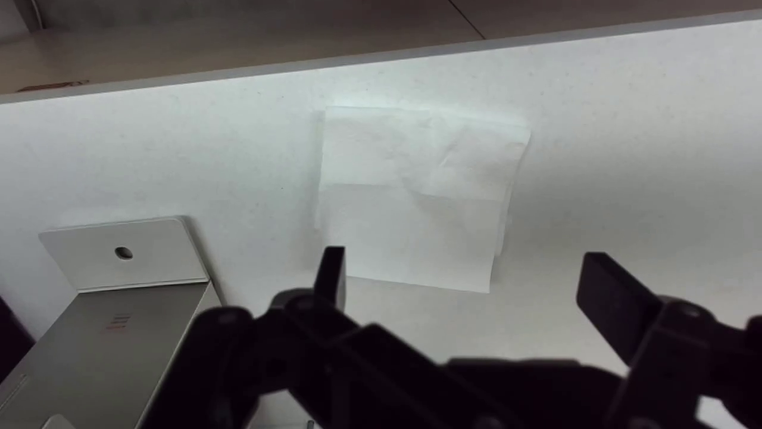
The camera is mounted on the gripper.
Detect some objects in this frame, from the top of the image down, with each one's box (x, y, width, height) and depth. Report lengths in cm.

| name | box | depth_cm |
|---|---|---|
| white paper napkin | [316, 107, 214, 186] | 50.7 |
| silver metal box | [0, 218, 220, 211] | 56.7 |

